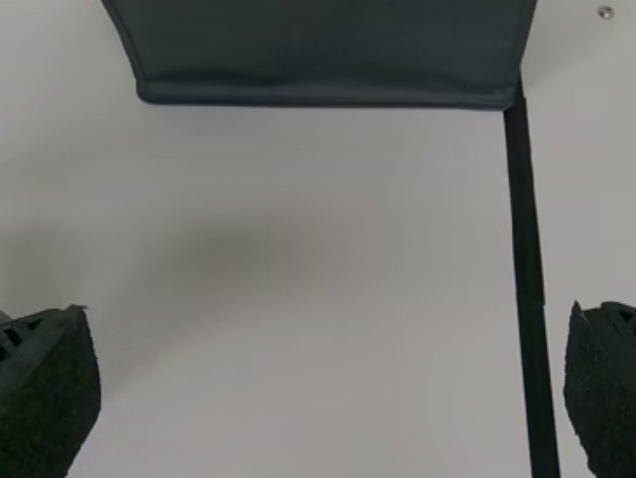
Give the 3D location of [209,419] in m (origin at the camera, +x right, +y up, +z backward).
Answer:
(-0.067, -0.114, -0.433)

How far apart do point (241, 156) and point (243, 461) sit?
0.227m

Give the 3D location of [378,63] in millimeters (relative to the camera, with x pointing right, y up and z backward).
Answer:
(46, 129, -512)

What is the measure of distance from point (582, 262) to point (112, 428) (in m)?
0.332

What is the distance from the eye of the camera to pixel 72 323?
0.110 m

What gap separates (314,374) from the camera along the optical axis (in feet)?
1.451

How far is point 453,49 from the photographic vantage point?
494 mm

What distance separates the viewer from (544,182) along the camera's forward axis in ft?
1.639

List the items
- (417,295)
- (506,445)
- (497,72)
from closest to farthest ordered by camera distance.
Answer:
(506,445) < (417,295) < (497,72)

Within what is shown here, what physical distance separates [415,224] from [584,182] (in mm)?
132

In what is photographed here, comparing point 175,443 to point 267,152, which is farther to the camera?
point 267,152

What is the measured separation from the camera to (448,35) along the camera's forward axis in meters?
0.482

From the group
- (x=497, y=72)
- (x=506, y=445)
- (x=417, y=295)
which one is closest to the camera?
(x=506, y=445)

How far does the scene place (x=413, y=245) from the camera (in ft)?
1.582

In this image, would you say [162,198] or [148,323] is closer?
[148,323]

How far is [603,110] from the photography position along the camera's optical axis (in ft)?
1.730

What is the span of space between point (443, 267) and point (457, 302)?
28 millimetres

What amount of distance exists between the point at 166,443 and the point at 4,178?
0.799 ft

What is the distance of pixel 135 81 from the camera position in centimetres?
56.9

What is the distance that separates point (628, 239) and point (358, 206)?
0.641 feet

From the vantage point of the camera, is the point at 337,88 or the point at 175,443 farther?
the point at 337,88

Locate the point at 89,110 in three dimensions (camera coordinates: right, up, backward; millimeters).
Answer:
(-177, 99, -558)

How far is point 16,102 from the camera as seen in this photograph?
567 mm
